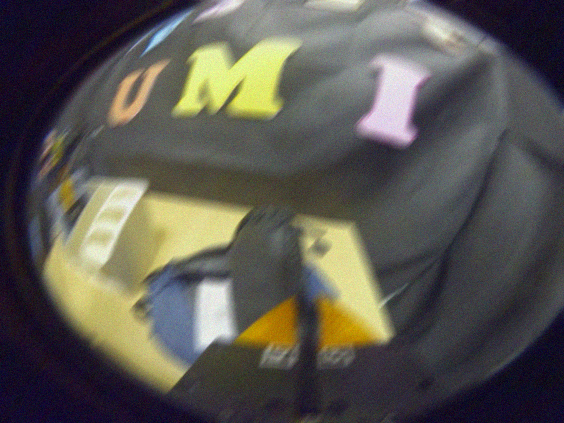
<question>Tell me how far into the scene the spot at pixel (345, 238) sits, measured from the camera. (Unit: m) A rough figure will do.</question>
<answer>0.61 m</answer>
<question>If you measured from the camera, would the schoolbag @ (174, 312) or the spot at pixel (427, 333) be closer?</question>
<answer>the schoolbag @ (174, 312)</answer>
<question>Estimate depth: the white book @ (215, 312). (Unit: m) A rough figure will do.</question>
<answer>0.31 m</answer>
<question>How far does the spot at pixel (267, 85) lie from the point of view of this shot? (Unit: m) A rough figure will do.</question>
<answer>0.42 m</answer>
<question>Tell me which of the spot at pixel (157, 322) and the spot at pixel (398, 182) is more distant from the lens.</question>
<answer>the spot at pixel (398, 182)</answer>
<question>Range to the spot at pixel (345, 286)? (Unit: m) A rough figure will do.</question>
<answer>0.43 m</answer>
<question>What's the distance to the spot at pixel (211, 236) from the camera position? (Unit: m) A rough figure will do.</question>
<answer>0.55 m</answer>
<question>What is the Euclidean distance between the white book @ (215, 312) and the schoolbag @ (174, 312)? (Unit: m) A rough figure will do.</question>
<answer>0.09 m</answer>
